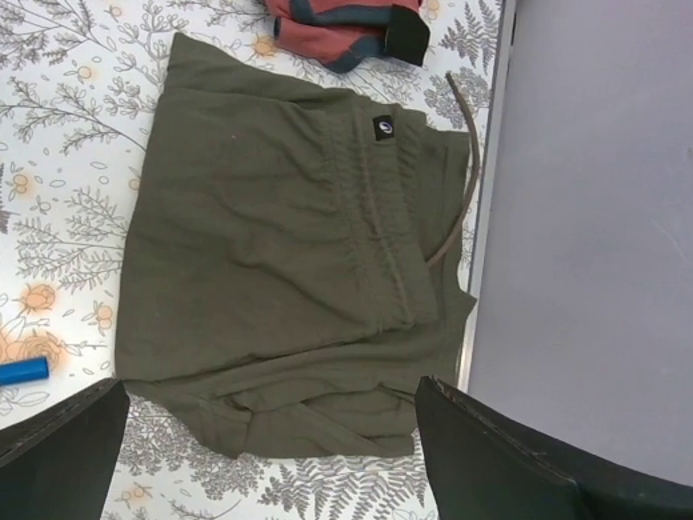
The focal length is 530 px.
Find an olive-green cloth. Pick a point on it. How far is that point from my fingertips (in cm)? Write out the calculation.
Where the fingertips would meet: at (270, 389), depth ~ 14.9 cm
Olive-green cloth: at (284, 315), depth ~ 38.9 cm
Forward = object depth - fingertip depth = 38.9 - 14.9 = 24.0 cm
Right of the fingertips ~ 0.8 cm
Down from the fingertips ~ -2.4 cm
Straight-line distance = sqrt(forward**2 + right**2 + down**2) = sqrt(24.0**2 + 0.8**2 + (-2.4)**2) = 24.1 cm
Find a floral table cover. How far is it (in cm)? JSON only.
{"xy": [0, 116], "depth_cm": 36.4}
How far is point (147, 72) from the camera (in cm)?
39.3
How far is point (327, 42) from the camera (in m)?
0.410
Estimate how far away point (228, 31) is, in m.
0.412
